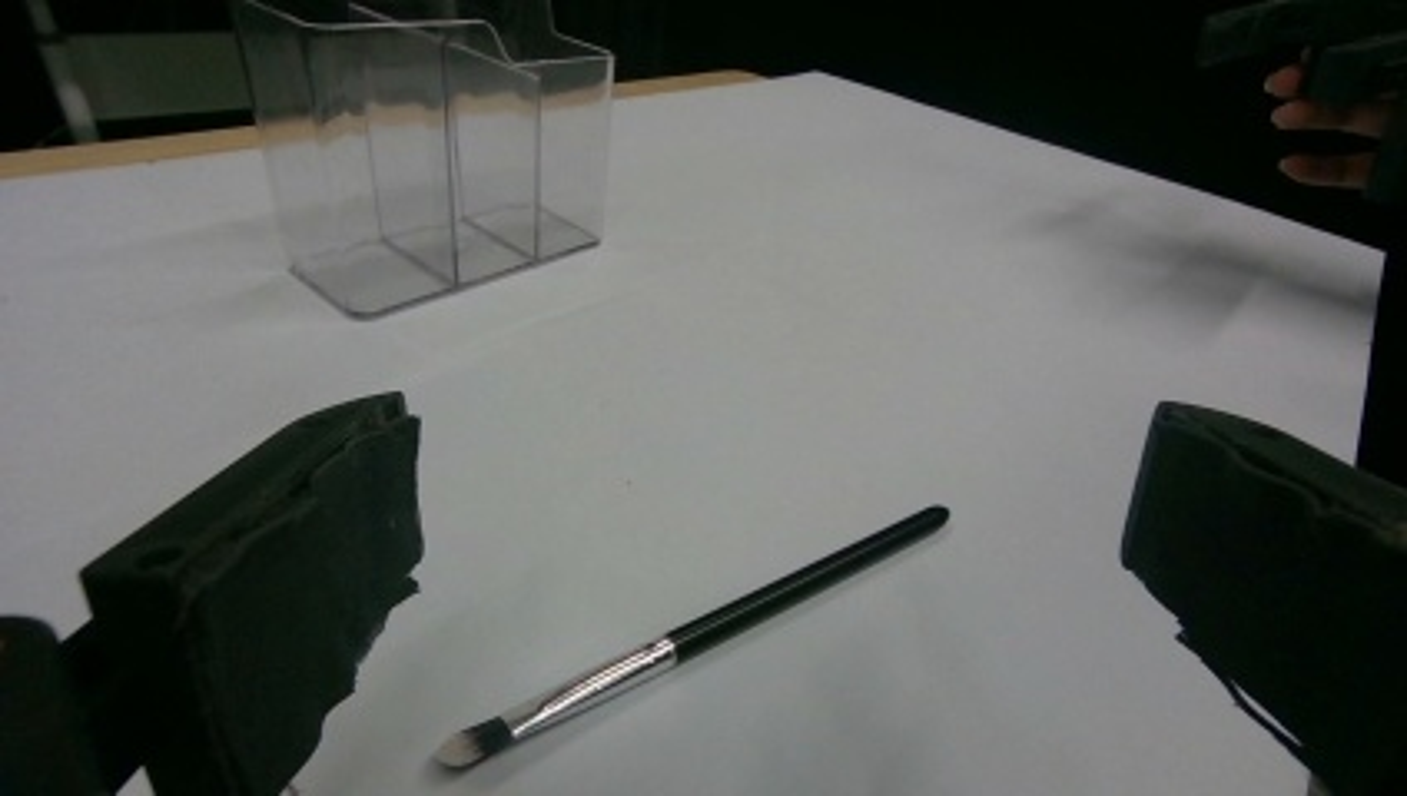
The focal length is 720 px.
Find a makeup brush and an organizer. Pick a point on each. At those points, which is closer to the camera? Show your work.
Makeup brush: at (695, 638), depth ≈ 17.2 cm
Organizer: at (433, 104), depth ≈ 25.1 cm
Depths: 17.2 < 25.1
Closer: makeup brush
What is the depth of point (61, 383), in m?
0.216
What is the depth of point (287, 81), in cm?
23.1
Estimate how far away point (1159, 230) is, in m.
0.498
